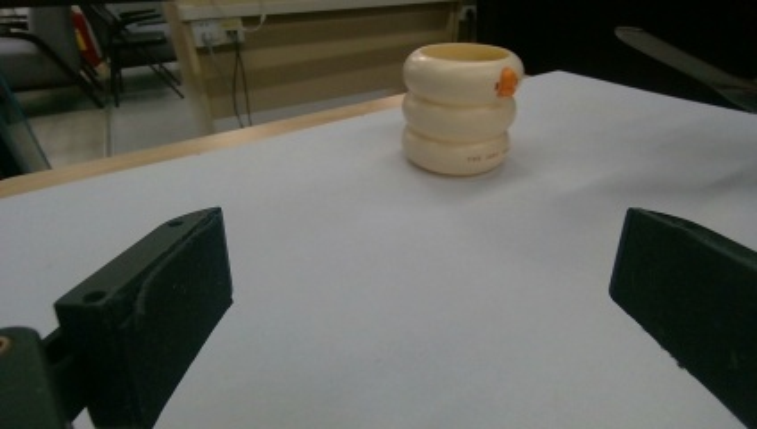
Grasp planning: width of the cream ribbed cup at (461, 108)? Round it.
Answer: 10 centimetres.
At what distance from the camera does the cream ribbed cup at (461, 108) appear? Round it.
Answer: 32 centimetres.
